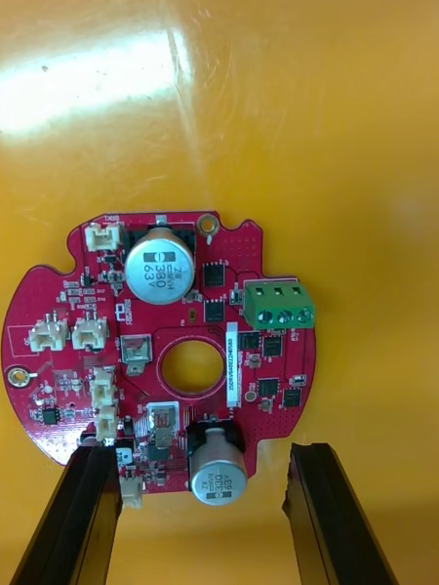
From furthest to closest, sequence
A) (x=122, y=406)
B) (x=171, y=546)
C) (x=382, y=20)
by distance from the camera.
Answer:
(x=171, y=546), (x=122, y=406), (x=382, y=20)

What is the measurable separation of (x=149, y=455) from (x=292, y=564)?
74 millimetres

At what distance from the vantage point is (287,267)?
0.358 feet

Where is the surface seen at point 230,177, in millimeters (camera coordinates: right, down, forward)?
(3, -31, 102)

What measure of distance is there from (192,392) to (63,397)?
0.126 feet

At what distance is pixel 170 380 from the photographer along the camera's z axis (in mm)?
120

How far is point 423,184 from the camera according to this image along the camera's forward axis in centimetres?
10.0

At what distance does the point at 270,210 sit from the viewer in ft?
0.342

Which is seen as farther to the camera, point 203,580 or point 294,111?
point 203,580

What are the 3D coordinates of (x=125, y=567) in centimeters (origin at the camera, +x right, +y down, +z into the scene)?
(-3.7, 10.6, 15.0)

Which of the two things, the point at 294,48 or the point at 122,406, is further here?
the point at 122,406

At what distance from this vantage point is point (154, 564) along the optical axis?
14.9 cm

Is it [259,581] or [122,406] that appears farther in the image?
[259,581]

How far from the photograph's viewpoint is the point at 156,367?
0.371ft

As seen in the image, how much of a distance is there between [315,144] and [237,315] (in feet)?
0.166

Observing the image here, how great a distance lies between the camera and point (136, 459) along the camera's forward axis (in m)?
0.123

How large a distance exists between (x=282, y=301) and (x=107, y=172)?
58mm

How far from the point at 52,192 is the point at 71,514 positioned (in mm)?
80

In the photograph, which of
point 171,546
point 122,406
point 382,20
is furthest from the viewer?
point 171,546

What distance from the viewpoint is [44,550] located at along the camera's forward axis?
7.4 centimetres

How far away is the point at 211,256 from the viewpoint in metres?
0.104

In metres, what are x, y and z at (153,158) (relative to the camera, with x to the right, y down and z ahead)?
(-0.018, -0.036, 0.101)

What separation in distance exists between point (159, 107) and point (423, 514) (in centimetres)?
15.5
